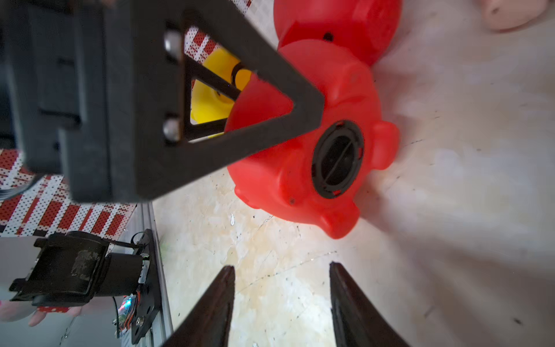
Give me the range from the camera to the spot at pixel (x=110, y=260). 32.1 cm.
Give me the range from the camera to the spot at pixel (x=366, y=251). 14.0 cm.
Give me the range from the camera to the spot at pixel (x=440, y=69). 14.7 cm.
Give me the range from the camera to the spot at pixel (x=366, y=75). 10.6 cm.
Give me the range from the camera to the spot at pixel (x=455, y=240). 11.1 cm.
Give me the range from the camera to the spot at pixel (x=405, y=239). 12.7 cm.
